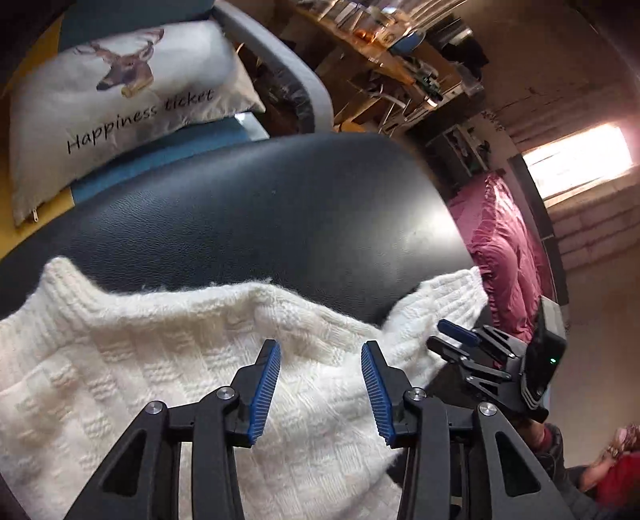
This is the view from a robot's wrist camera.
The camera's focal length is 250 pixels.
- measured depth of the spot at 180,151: 35.5 cm
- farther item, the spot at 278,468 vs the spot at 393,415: the spot at 278,468
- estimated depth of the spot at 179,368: 12.0 cm
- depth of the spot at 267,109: 80.7 cm
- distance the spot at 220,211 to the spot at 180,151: 30.9 cm
